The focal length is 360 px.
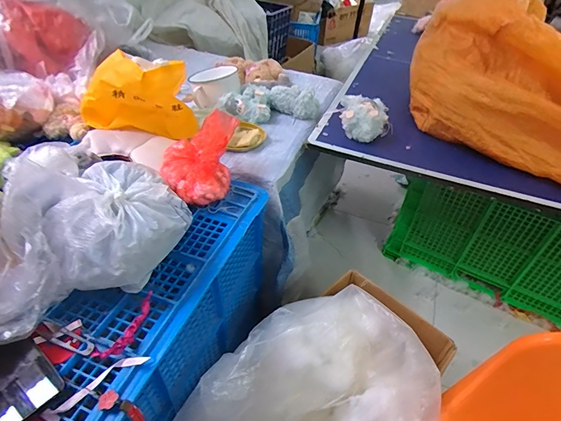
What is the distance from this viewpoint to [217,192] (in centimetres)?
69.4

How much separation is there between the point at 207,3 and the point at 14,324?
5.093ft

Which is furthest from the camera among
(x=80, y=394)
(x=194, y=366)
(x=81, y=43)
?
(x=81, y=43)

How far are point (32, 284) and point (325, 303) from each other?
0.496 meters

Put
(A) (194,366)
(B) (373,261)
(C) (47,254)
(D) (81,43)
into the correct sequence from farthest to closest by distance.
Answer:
1. (B) (373,261)
2. (D) (81,43)
3. (A) (194,366)
4. (C) (47,254)

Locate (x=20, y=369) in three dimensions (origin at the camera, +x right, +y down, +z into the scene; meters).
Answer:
(-0.373, 0.228, 0.510)

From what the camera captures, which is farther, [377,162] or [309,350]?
[377,162]

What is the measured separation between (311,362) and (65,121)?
783 mm

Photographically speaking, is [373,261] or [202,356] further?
[373,261]

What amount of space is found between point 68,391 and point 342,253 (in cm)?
104.3

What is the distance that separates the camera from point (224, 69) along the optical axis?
1021 millimetres

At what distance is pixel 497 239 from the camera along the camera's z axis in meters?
1.095

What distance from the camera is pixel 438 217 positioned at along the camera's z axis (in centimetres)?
116.4

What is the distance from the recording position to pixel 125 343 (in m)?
0.480

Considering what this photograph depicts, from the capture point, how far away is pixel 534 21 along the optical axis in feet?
2.323

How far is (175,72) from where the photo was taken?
0.767 metres

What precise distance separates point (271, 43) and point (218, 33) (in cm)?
36.5

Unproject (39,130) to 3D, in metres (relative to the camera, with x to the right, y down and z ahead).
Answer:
(-0.567, -0.187, 0.835)

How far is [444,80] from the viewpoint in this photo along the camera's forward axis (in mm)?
864

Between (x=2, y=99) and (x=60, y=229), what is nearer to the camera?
(x=60, y=229)

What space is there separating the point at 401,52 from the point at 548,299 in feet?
3.318

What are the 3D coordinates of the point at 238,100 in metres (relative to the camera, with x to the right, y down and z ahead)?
(-0.115, -0.297, 0.962)

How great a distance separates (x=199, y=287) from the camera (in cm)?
57.1
